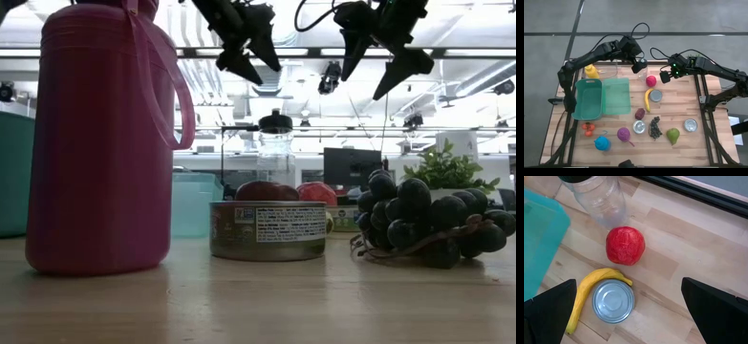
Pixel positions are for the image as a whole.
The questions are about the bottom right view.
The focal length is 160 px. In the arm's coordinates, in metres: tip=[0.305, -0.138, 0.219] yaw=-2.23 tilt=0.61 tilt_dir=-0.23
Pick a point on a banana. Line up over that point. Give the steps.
Banana: at (586, 294)
Spot straight below the gripper: (653, 289)
Gap right in the picture ≈ -0.141 m
Gap up in the picture ≈ -0.012 m
Picture right, in the arm's axes = (cos(yaw), sin(yaw)) = (cos(-2.23), sin(-2.23)) = (-0.612, -0.790)
Picture up, in the arm's axes = (-sin(yaw), cos(yaw)) = (0.790, -0.612)
Move = gap right × picture right + gap up × picture up = -0.141 × (-0.612, -0.790) + (-0.012) × (0.790, -0.612) = (0.077, 0.119) m
New position = tip + move = (0.305, -0.138) + (0.077, 0.119) = (0.382, -0.019) m
Length of the move = √(0.077² + 0.119²) = 0.142 m
Already lined up (within 0.02 m)? 0.142 ≥ 0.02, so no
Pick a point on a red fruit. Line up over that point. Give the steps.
Red fruit: at (625, 246)
Spot straight below the gripper: (653, 289)
Gap right in the picture ≈ -0.042 m
Gap up in the picture ≈ 0.075 m
Picture right, in the arm's axes = (cos(yaw), sin(yaw)) = (cos(-2.23), sin(-2.23)) = (-0.612, -0.790)
Picture up, in the arm's axes = (-sin(yaw), cos(yaw)) = (0.790, -0.612)
Move = gap right × picture right + gap up × picture up = -0.042 × (-0.612, -0.790) + 0.075 × (0.790, -0.612) = (0.085, -0.013) m
New position = tip + move = (0.305, -0.138) + (0.085, -0.013) = (0.390, -0.151) m
Length of the move = √(0.085² + (-0.013)²) = 0.086 m
Already lined up (within 0.02 m)? 0.086 ≥ 0.02, so no
